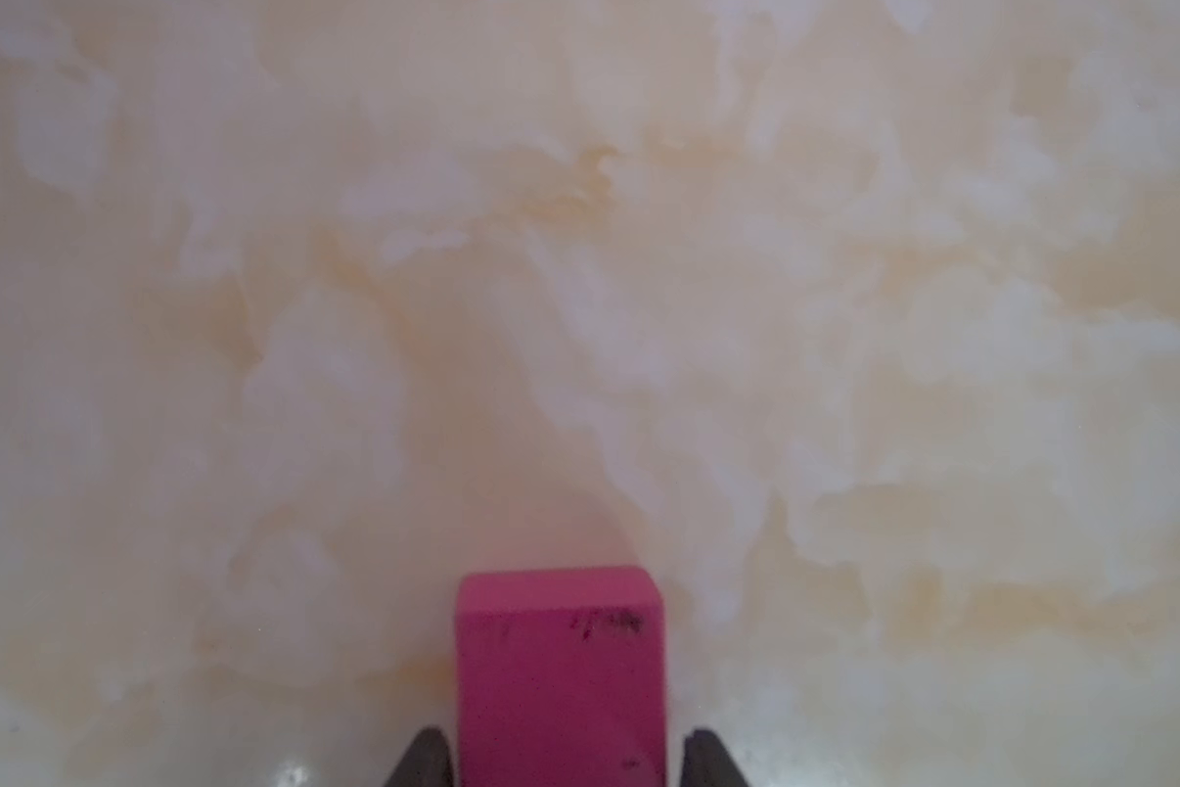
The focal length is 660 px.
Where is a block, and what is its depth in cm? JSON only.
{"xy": [558, 632], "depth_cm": 8.1}
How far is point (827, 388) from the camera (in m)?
0.10
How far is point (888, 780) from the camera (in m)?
0.10
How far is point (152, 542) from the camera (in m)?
0.10
